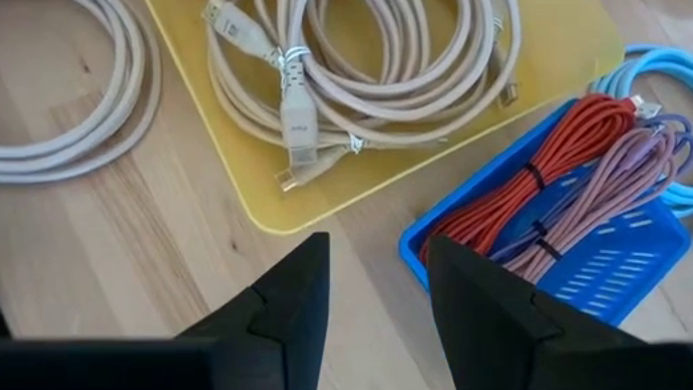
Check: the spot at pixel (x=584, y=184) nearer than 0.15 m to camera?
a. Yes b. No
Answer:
b.
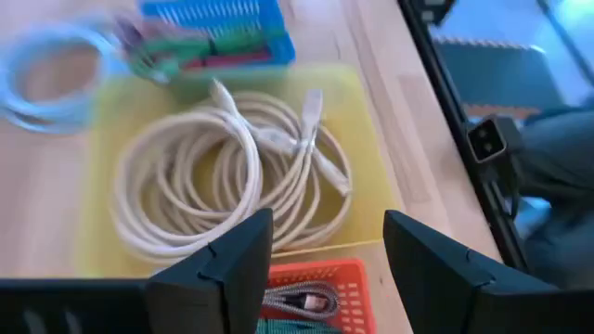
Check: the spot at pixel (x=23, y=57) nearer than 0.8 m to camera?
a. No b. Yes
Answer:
b.
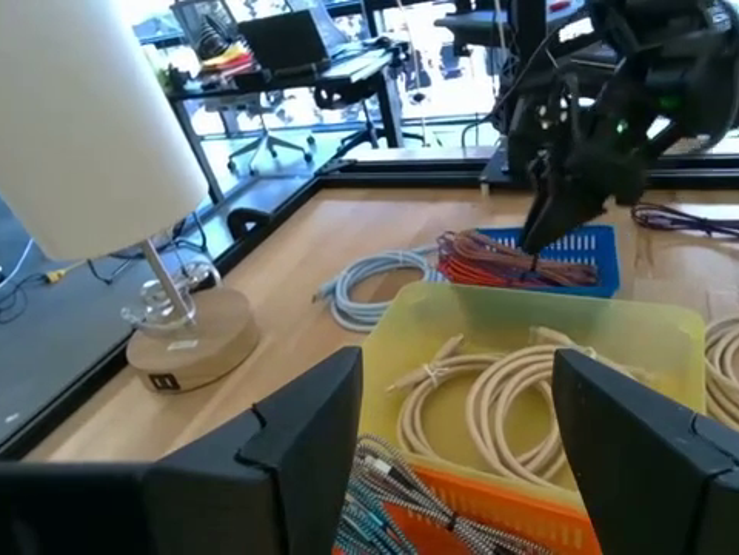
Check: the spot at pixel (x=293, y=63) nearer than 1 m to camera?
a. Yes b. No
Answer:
b.
